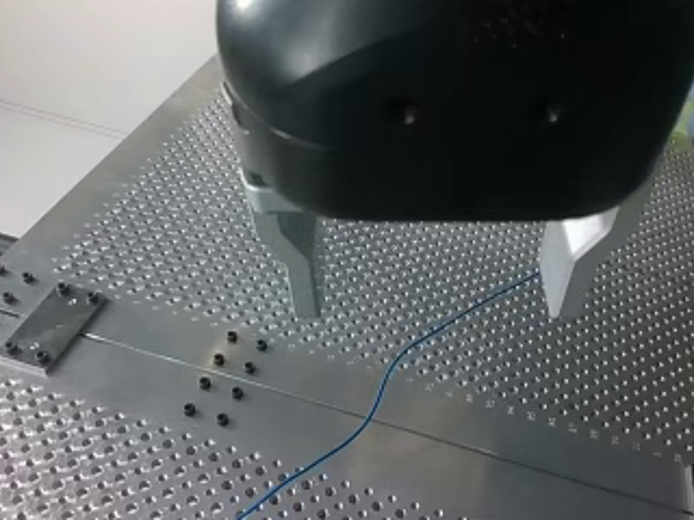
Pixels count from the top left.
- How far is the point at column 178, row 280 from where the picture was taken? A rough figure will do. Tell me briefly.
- Estimated at 70 cm.
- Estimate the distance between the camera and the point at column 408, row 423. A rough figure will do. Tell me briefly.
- Depth: 59 cm.
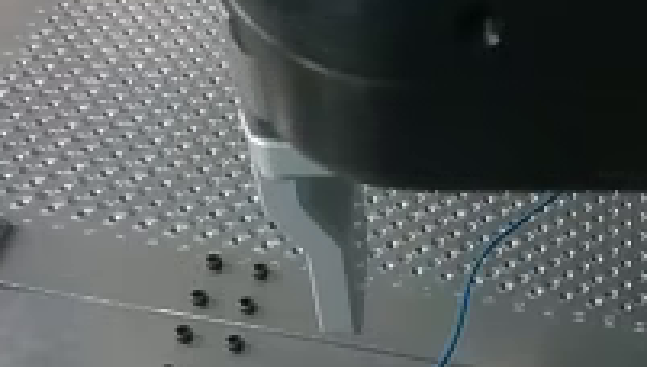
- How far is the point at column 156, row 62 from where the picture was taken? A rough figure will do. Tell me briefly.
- Estimated at 79 cm.
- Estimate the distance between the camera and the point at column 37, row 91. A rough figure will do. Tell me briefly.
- Depth: 76 cm.
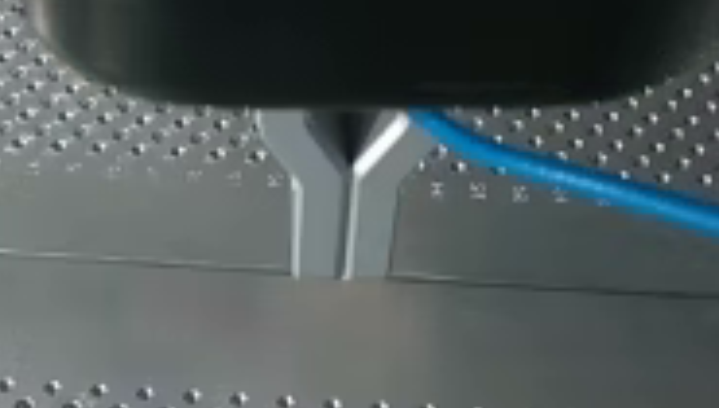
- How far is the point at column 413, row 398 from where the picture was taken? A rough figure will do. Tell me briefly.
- Estimated at 51 cm.
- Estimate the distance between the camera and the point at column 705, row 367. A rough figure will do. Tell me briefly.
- Depth: 53 cm.
